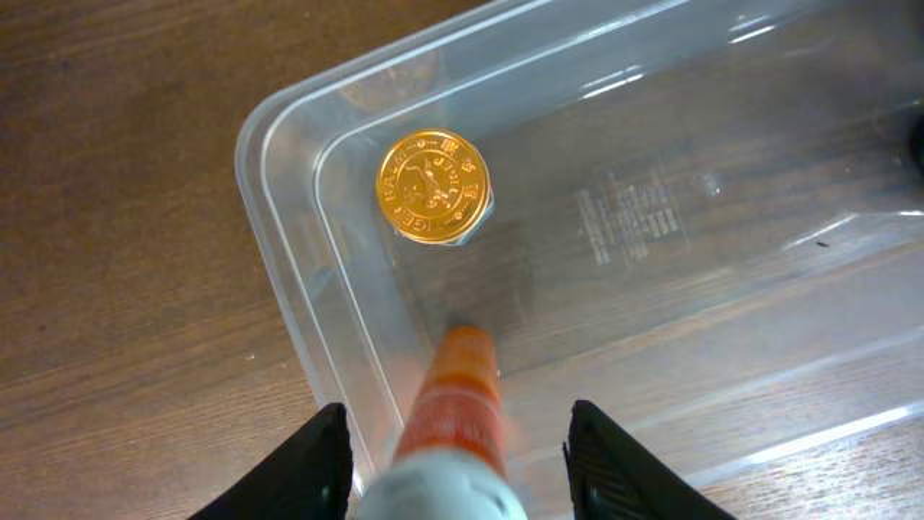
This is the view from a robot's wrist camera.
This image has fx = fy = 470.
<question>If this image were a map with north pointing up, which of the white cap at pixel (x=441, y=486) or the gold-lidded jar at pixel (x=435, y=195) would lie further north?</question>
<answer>the gold-lidded jar</answer>
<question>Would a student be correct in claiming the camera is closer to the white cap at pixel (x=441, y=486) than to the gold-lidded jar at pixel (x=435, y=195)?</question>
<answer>yes</answer>
